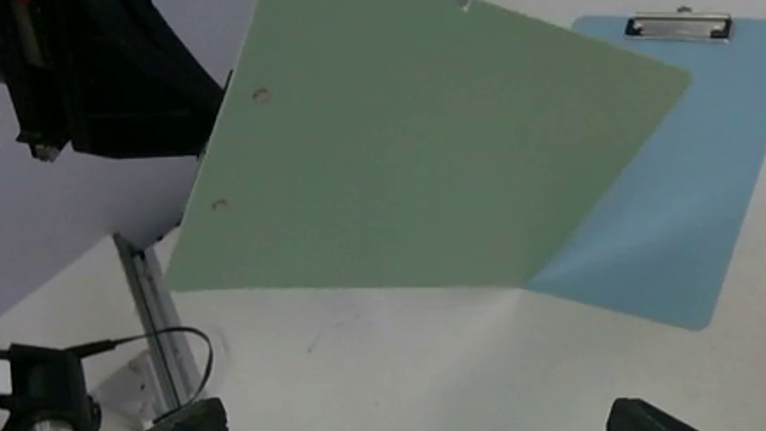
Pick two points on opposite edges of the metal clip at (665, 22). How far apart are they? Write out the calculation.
Real size ≈ 9.5 cm
Opposite edges: (629, 21), (732, 26)
Size in the image = √((732 − 629)² + (26 − 21)²) = 103 px
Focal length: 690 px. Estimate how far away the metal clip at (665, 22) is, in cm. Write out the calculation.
Depth = focal length × real size / size in the image = 690 × 9.5 / 103 = 63.6 cm
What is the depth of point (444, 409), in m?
0.571
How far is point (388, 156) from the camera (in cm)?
38.2
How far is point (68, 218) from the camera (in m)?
0.788
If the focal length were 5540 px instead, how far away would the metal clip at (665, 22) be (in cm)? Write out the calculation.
Depth = focal length × real size / size in the image = 5540 × 9.5 / 103 = 511.0 cm
